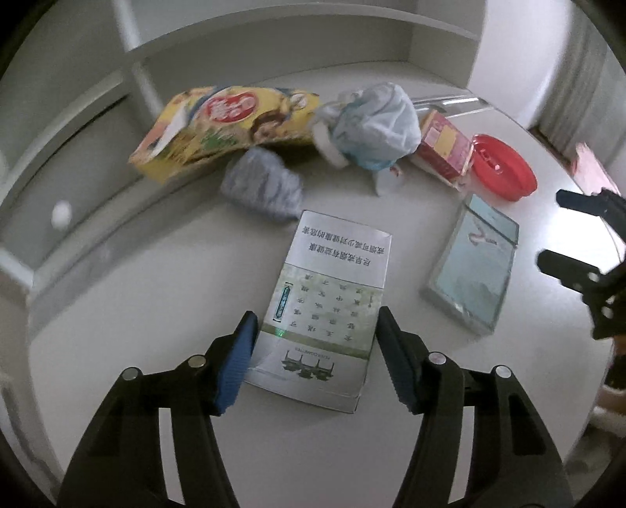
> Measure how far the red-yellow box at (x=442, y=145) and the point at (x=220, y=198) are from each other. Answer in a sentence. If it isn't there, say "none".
Going straight from the red-yellow box at (x=442, y=145) to the point at (x=220, y=198) covers 18.1 cm.
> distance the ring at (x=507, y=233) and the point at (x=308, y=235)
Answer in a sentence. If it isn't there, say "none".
none
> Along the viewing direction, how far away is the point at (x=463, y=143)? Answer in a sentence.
The z-distance from the camera to the point at (x=463, y=143) is 15.8 cm.
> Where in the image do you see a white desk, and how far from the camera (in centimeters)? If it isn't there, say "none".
(x=157, y=321), 12.5 cm
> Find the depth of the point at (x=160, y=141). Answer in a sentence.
The point at (x=160, y=141) appears at a camera distance of 14.2 cm.
